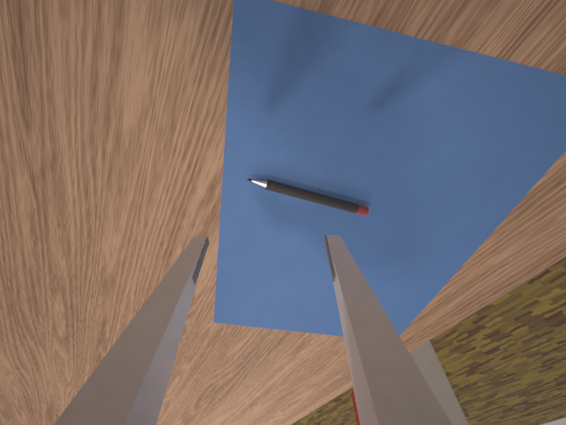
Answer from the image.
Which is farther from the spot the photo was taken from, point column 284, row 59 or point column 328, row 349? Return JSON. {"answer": "point column 328, row 349"}
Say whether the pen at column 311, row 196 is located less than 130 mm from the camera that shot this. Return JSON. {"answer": false}
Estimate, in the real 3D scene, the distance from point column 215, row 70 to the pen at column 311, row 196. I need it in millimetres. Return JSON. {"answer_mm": 131}
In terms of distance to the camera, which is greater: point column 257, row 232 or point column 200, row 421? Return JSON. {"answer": "point column 200, row 421"}
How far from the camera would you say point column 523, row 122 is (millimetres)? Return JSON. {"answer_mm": 210}
